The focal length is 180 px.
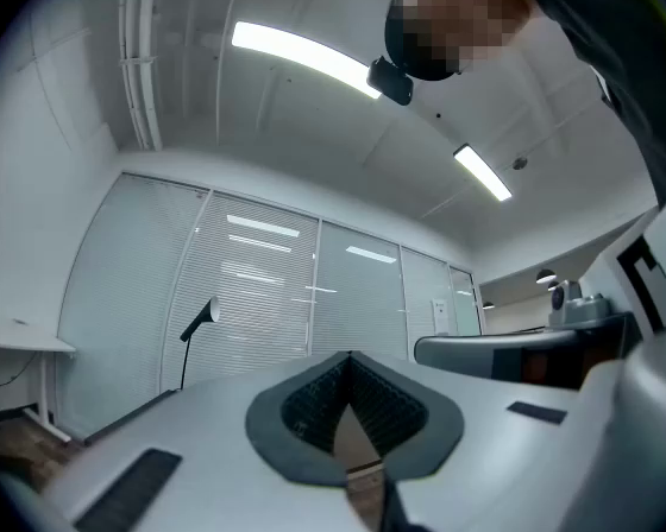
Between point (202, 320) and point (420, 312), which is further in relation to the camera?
point (420, 312)

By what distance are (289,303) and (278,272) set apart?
27.0 cm

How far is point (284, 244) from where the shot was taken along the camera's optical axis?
61.77 inches

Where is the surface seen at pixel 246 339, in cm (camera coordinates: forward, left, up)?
(120.3, 63.4, -53.0)

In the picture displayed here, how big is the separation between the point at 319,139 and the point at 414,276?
2.190 meters

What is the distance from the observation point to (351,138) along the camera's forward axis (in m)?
2.077

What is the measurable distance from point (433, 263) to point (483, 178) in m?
1.325

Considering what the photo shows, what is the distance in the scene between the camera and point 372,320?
1.666 metres

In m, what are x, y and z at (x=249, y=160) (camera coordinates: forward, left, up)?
(1.667, 0.897, 1.105)

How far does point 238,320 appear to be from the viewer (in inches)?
48.16

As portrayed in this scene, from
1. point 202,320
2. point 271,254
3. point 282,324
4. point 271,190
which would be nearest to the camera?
point 202,320

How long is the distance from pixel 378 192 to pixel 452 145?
4.224 feet

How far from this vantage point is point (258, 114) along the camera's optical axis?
1.488 metres

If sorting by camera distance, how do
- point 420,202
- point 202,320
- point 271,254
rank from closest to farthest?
point 202,320, point 271,254, point 420,202

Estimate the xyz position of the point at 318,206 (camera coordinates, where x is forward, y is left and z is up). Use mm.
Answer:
(1846, 161, 634)

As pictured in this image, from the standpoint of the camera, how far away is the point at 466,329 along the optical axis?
2324mm

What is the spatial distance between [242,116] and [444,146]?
2676 millimetres

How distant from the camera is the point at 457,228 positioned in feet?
10.530

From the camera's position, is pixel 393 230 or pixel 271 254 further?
pixel 393 230

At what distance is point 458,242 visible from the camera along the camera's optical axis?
3.031 m

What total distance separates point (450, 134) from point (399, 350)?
2.783 metres

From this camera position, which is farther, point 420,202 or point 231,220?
point 420,202

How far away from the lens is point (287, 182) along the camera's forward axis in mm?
1781
